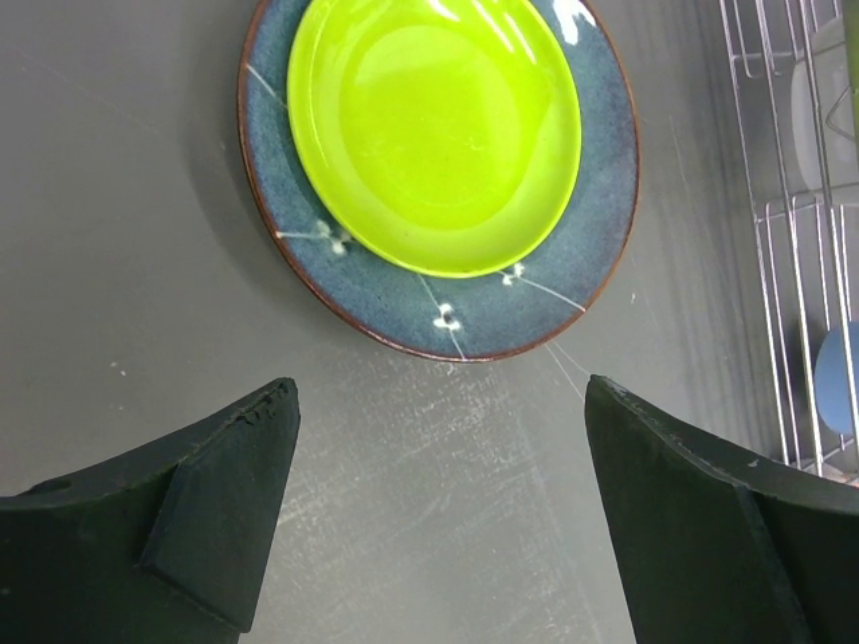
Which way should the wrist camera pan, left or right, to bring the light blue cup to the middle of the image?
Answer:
right
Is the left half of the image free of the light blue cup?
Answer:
yes
